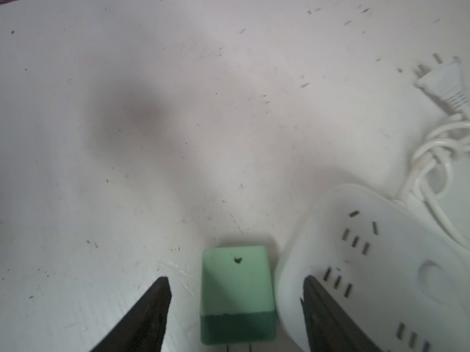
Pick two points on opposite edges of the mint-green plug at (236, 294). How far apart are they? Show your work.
Actual span ≈ 4.1 cm
Opposite edges: (200, 296), (274, 293)
Span in pixels = sqrt((274 - 200)^2 + (296 - 293)^2) = 74 px
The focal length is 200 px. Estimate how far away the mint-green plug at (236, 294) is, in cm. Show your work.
Depth = focal length * actual span / span in pixels = 200 * 4.1 / 74 = 11.1 cm
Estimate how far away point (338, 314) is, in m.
0.070
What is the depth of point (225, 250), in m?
0.119
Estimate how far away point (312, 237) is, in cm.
11.9
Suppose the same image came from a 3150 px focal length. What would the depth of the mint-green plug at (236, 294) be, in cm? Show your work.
Depth = focal length * actual span / span in pixels = 3150 * 4.1 / 74 = 174.5 cm
